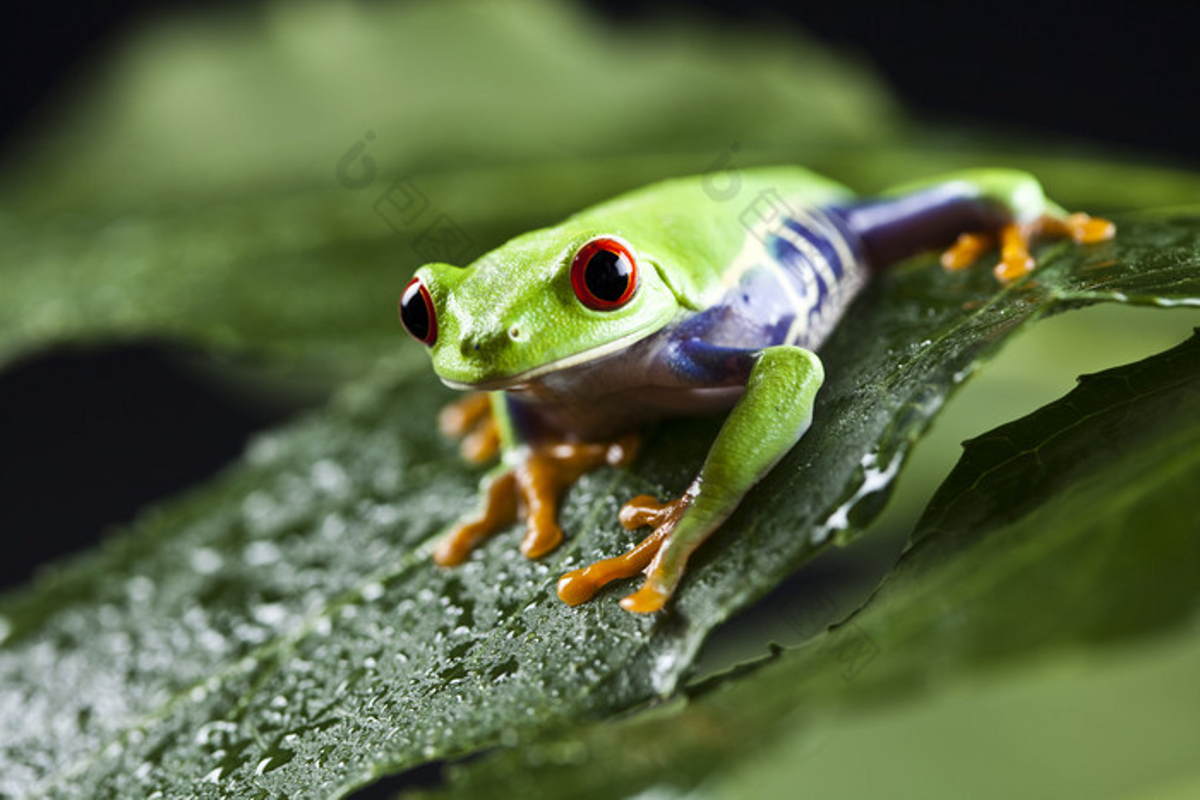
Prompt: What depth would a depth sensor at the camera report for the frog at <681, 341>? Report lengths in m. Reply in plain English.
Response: It's roughly 0.121 m from the lens.

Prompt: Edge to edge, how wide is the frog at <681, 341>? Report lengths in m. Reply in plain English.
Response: I'd say 0.022 m.

